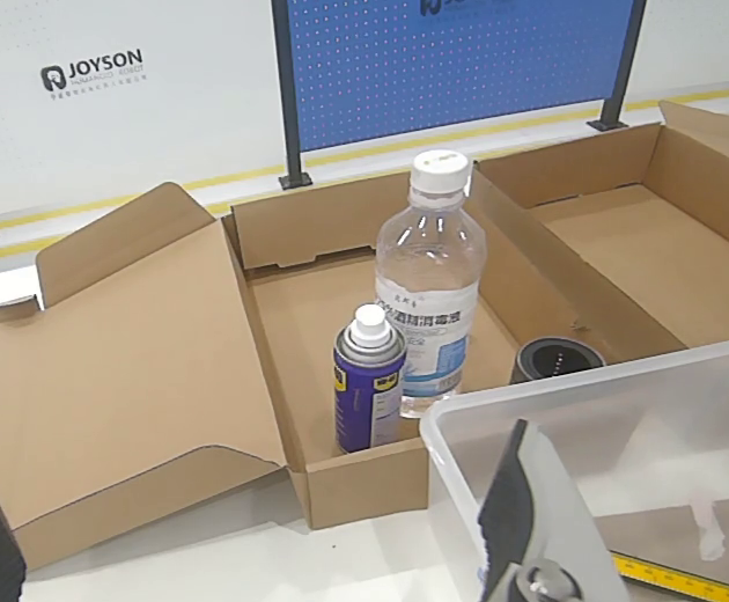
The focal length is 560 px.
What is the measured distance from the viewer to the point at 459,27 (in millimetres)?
2520

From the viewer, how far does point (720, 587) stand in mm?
320

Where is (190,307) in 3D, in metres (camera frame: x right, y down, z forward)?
(-0.140, 0.003, 0.443)

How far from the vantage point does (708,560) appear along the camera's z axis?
0.342m

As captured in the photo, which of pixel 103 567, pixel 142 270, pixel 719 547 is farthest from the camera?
pixel 142 270

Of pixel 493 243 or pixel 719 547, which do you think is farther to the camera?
pixel 493 243

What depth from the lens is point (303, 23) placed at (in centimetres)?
231.9

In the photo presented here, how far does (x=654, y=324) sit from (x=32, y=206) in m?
2.577

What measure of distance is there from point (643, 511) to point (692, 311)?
0.717 feet

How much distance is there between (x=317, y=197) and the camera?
0.562 metres

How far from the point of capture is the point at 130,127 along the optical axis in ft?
7.535

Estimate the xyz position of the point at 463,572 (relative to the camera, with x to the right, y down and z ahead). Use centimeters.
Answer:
(6.0, 15.8, 32.4)

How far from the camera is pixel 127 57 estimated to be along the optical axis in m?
2.157

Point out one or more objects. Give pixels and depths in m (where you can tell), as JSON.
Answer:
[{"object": "clear bottle", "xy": [431, 299]}, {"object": "spray can", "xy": [368, 375], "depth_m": 0.341}]

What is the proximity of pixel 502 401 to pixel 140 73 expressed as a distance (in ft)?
7.628

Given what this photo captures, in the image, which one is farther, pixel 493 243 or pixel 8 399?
pixel 493 243

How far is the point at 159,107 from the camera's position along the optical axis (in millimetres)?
2294

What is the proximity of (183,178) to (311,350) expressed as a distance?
2.241 m
